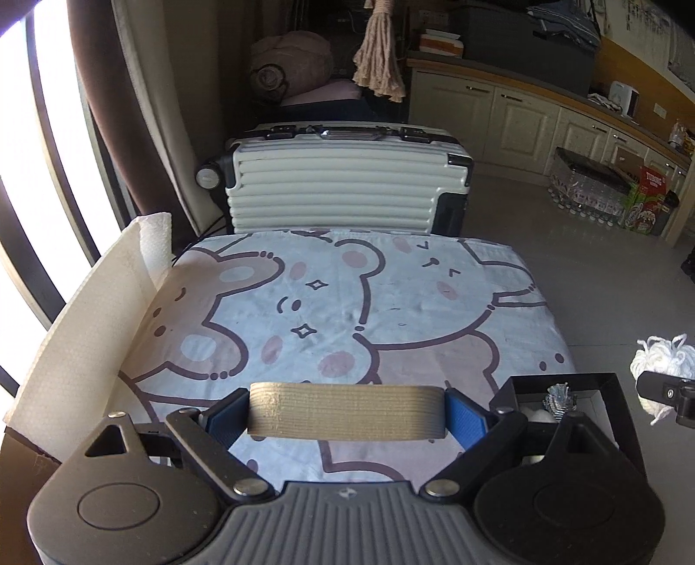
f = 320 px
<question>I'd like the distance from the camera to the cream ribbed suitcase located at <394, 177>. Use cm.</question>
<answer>55.7 cm.</answer>
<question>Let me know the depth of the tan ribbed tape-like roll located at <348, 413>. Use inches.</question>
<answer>4.6 in.</answer>
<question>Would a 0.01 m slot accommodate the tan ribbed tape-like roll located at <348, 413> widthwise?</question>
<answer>No.</answer>
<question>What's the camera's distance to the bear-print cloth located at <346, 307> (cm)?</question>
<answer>50.4 cm.</answer>
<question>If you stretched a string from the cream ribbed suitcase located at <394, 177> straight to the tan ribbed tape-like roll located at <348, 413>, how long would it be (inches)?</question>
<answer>21.1 in.</answer>
